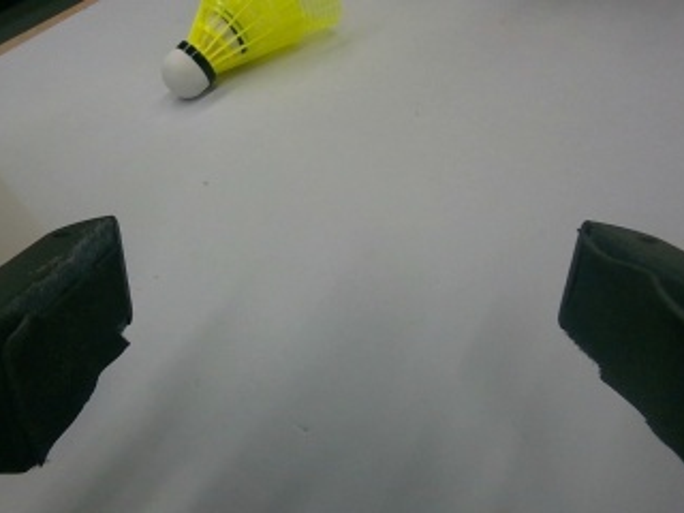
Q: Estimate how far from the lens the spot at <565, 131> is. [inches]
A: 7.9 inches
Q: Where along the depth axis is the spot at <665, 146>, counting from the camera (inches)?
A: 7.4 inches
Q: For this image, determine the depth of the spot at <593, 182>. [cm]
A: 18.0 centimetres
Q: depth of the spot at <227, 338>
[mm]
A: 153 millimetres
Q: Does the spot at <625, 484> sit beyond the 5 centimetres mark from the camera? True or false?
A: True
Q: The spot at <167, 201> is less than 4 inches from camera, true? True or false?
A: False
